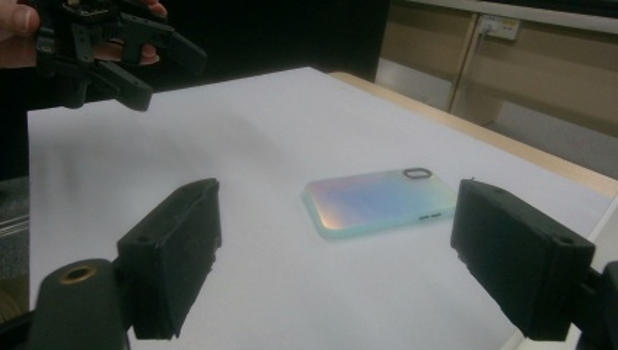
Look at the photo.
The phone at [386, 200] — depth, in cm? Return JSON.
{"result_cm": 32.0}

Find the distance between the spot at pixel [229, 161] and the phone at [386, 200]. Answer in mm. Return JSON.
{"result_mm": 184}

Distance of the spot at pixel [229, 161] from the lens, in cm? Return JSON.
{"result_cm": 37.1}

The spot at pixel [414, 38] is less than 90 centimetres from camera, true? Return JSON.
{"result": false}

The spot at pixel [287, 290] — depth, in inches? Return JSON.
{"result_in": 9.1}

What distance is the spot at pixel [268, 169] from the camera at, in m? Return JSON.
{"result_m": 0.360}

